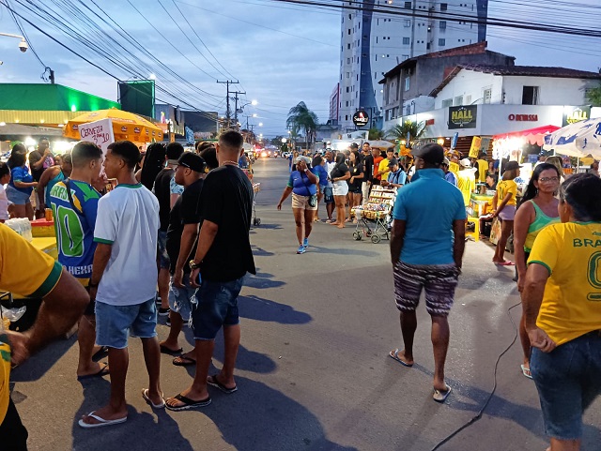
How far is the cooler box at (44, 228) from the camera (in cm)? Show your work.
Edges: (31, 227), (54, 227)
Physical size: about 29.2 cm
Size in the image = 54 - 31 = 23 px
Focal length: about 480 px
Distance from the camera = focal length * physical size / size in the image = 480 * 29.2 / 23 = 609.4 cm
